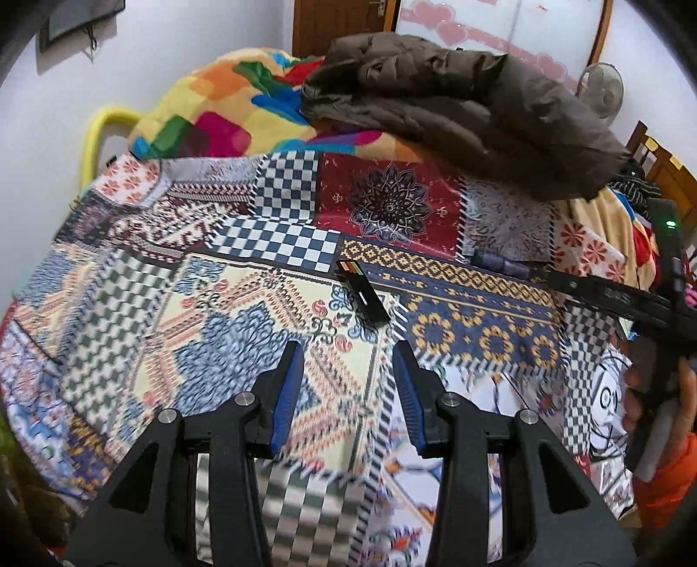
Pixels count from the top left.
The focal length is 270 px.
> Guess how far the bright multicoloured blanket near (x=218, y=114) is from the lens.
0.403 meters
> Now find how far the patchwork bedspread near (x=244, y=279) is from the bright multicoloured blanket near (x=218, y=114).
0.388 meters
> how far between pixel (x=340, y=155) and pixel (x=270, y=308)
0.223 meters
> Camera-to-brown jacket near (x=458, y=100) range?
0.271 meters
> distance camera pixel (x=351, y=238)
0.295 meters
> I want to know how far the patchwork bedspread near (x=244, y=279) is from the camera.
0.256 meters
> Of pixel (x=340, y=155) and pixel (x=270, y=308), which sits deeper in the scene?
pixel (x=340, y=155)
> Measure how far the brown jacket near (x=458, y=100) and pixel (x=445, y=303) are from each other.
0.263 meters
